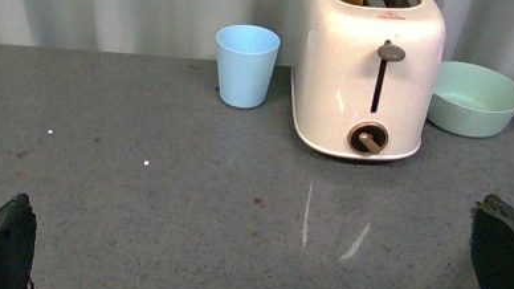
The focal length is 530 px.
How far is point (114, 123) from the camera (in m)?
0.62
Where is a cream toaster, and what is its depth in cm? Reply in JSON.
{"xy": [370, 56], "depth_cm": 48.8}
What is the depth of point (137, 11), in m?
0.75
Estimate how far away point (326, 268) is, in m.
0.44
